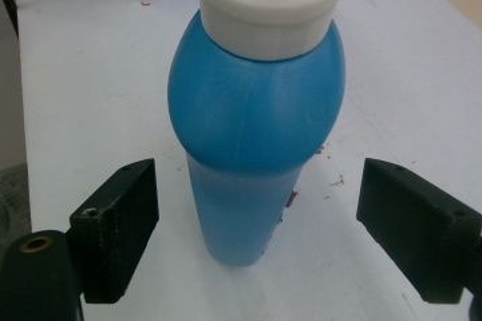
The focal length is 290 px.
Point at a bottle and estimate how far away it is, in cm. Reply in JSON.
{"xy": [256, 76], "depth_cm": 6.8}
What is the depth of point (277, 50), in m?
0.064
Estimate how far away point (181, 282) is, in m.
0.204
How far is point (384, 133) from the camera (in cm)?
26.5
